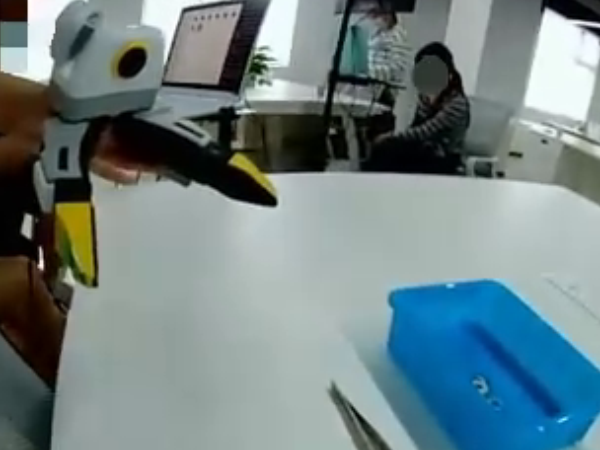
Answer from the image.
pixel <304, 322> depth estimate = 0.367m.
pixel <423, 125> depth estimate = 2.055m.
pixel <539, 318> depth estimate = 0.298m.
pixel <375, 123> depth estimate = 2.453m.
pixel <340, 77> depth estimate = 1.915m.
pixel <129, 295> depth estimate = 0.393m.
